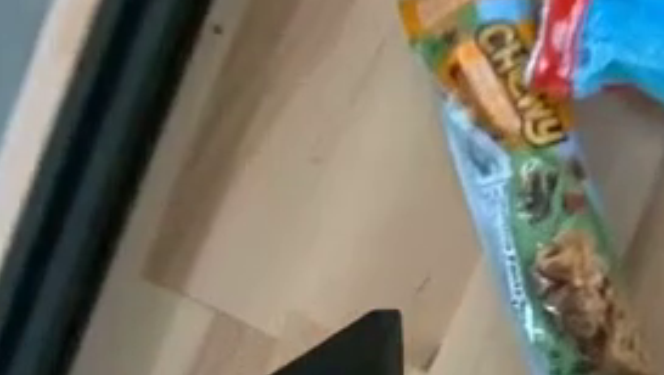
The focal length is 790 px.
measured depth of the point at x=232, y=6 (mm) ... 229
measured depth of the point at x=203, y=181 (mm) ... 236
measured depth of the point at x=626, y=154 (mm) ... 204
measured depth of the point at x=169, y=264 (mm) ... 241
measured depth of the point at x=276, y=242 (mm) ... 232
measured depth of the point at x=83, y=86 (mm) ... 225
